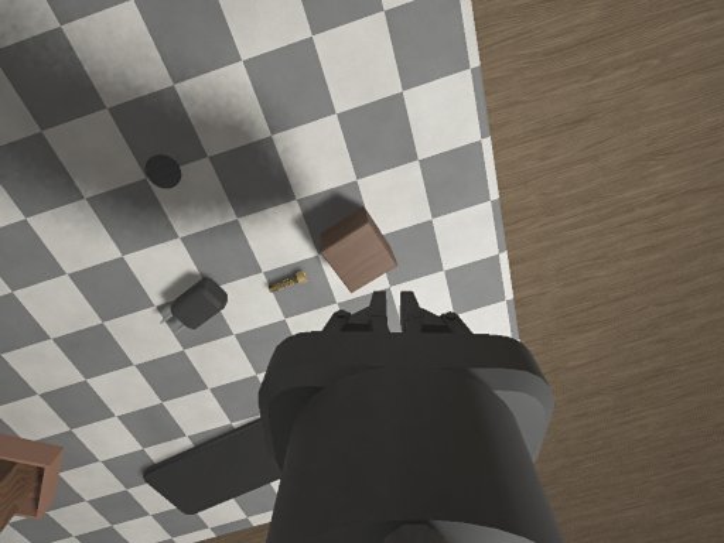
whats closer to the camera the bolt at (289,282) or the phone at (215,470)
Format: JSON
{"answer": "bolt"}

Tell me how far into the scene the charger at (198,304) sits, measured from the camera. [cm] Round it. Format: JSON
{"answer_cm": 27}

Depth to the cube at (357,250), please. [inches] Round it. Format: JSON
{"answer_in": 10}

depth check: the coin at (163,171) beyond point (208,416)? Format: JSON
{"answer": false}

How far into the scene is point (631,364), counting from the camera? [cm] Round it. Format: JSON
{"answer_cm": 154}

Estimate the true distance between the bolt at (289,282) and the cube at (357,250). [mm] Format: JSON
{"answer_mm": 69}

